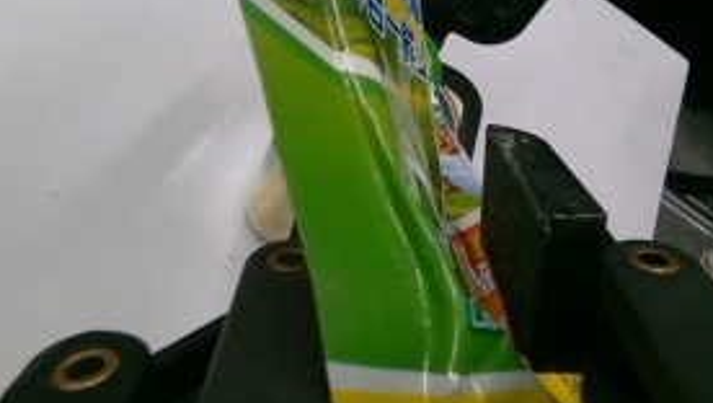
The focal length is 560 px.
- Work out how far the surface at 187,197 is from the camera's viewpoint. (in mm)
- That's 260 mm.
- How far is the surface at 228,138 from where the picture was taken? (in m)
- Roughly 0.280 m from the viewpoint.
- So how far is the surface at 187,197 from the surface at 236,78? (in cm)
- About 7.4 cm, straight-line.
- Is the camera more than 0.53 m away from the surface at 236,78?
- No.
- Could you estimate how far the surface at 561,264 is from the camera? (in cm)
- Roughly 7.7 cm.
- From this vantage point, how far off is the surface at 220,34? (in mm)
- That's 304 mm.
